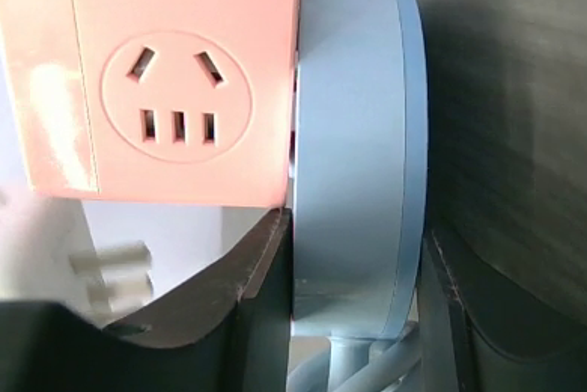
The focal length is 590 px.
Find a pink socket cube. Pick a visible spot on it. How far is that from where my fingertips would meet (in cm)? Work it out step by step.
Where the fingertips would meet: at (358, 225), depth ≈ 14.9 cm
Pink socket cube: at (148, 12), depth ≈ 11.1 cm
Forward = object depth - fingertip depth = 11.1 - 14.9 = -3.8 cm
Right of the fingertips ≈ -3.9 cm
Down from the fingertips ≈ -4.5 cm
Distance = √(forward² + right² + down²) = √((-3.8)² + (-3.9)² + (-4.5)²) = 7.1 cm
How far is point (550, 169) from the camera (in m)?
0.127
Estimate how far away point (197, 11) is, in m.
0.112
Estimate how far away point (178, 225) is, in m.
0.627
